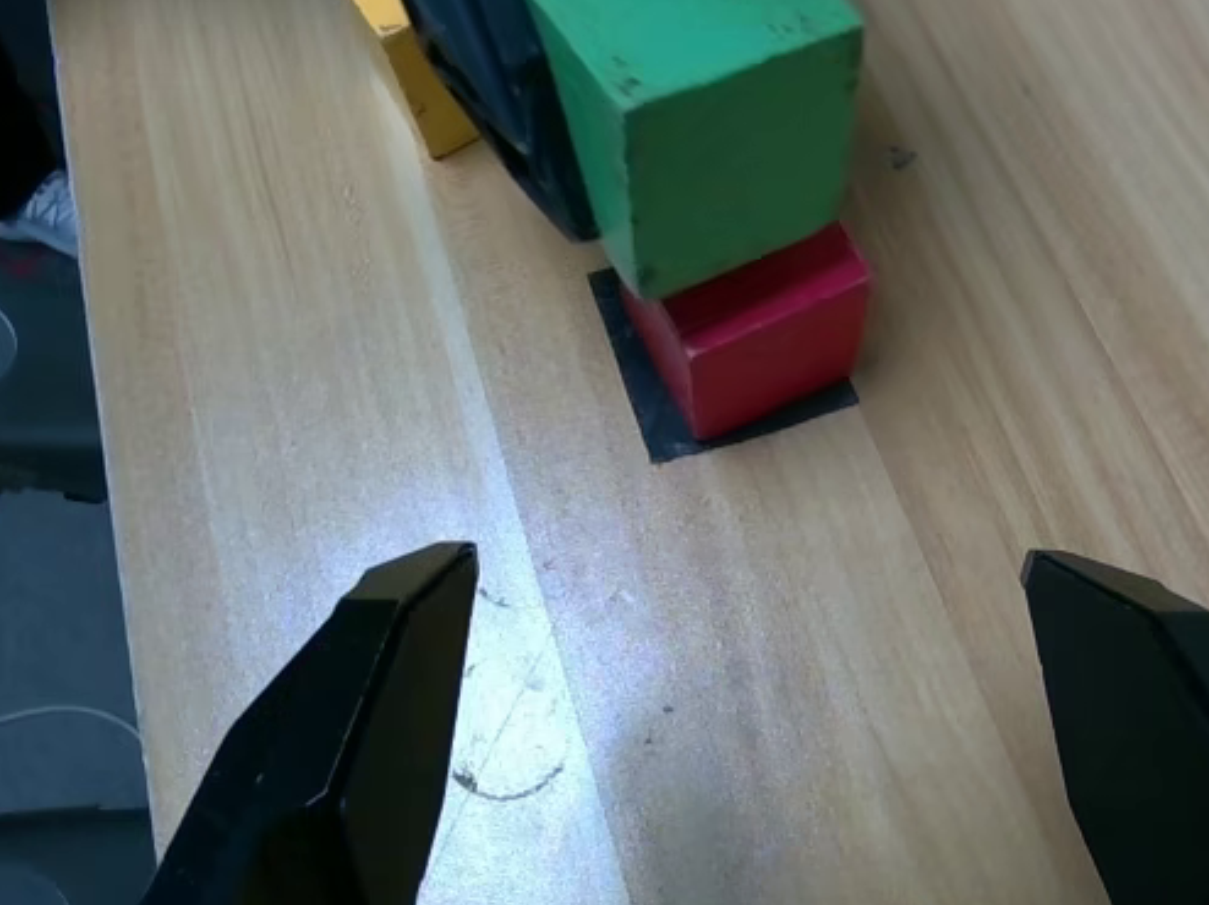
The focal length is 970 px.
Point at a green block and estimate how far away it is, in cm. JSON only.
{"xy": [708, 62], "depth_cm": 13.6}
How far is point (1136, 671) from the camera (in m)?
0.10
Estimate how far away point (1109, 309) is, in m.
0.22
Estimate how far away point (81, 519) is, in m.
1.02
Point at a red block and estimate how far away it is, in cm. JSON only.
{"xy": [762, 336], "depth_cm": 18.6}
